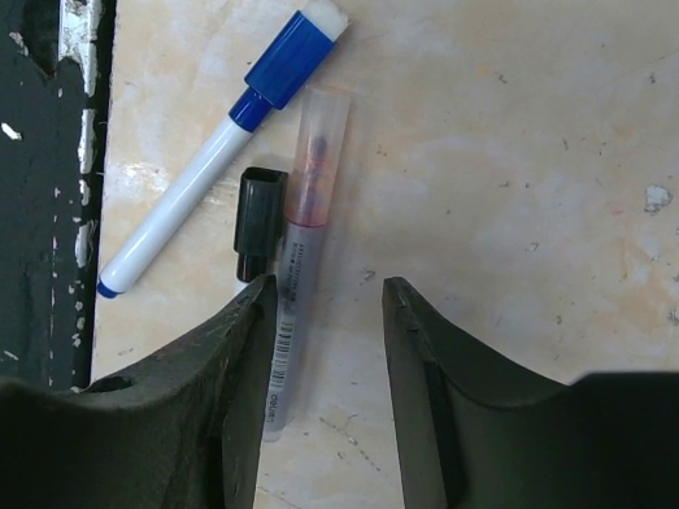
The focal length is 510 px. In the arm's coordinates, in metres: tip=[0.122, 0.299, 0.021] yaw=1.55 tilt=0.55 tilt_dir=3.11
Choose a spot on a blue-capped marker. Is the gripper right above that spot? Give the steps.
Blue-capped marker: at (301, 46)
Going straight down, the gripper lands at: (331, 264)
Offset right in the image ≈ -0.007 m
Offset up in the image ≈ 0.066 m
Image right, in the arm's axes = (cos(yaw), sin(yaw)) = (cos(1.55), sin(1.55)) = (0.021, 1.000)
Image up, in the arm's axes = (-sin(yaw), cos(yaw)) = (-1.000, 0.021)
Move = offset right × image right + offset up × image up = -0.007 × (0.021, 1.000) + 0.066 × (-1.000, 0.021) = (-0.066, -0.006) m
New position = tip + move = (0.122, 0.299) + (-0.066, -0.006) = (0.056, 0.293) m
Distance to move = √((-0.066)² + (-0.006)²) = 0.066 m
Lined up (within 0.02 m)? 0.066 ≥ 0.02, so no
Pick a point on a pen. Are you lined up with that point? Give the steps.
Pen: at (310, 183)
Going straight down, the gripper lands at: (331, 264)
Offset right in the image ≈ -0.006 m
Offset up in the image ≈ 0.027 m
Image right, in the arm's axes = (cos(yaw), sin(yaw)) = (cos(1.55), sin(1.55)) = (0.021, 1.000)
Image up, in the arm's axes = (-sin(yaw), cos(yaw)) = (-1.000, 0.021)
Move = offset right × image right + offset up × image up = -0.006 × (0.021, 1.000) + 0.027 × (-1.000, 0.021) = (-0.027, -0.005) m
New position = tip + move = (0.122, 0.299) + (-0.027, -0.005) = (0.095, 0.294) m
Distance to move = √((-0.027)² + (-0.005)²) = 0.027 m
Lined up (within 0.02 m)? 0.027 ≥ 0.02, so no
